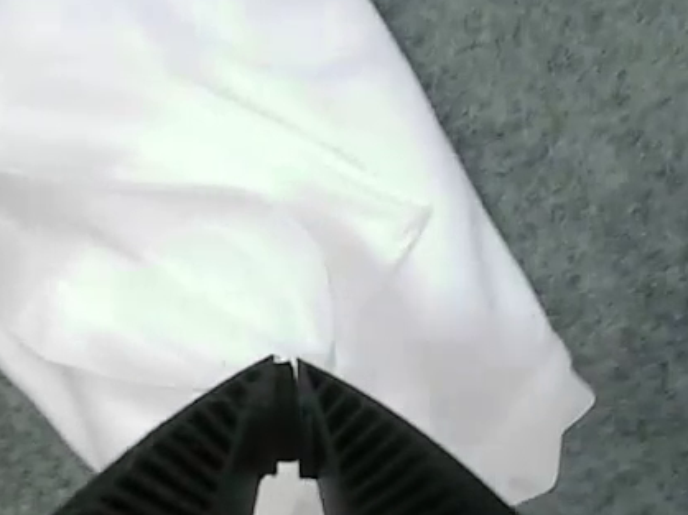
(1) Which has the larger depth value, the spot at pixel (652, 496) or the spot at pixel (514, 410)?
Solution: The farther one is the spot at pixel (652, 496).
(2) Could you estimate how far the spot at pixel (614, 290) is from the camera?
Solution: Its depth is about 20.9 cm.
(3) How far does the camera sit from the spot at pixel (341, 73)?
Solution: About 17.4 cm.
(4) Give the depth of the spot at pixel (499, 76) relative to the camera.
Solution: About 19.0 cm from the camera.
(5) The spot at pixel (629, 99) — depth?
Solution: About 19.6 cm from the camera.
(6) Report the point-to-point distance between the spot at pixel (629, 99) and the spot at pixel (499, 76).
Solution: About 3.6 cm.
